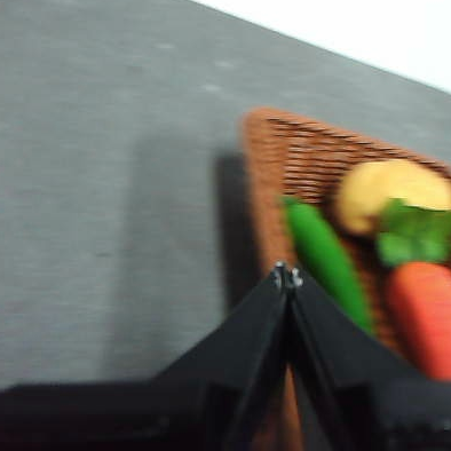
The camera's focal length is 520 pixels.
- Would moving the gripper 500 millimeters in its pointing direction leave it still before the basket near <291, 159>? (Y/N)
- N
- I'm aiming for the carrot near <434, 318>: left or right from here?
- My answer: right.
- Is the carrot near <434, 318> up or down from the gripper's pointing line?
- It's down in the gripper's frame.
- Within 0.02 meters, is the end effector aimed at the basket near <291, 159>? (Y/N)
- N
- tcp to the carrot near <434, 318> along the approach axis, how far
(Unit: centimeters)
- The carrot near <434, 318>: 13.0 centimeters.
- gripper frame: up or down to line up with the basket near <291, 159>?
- Move down.
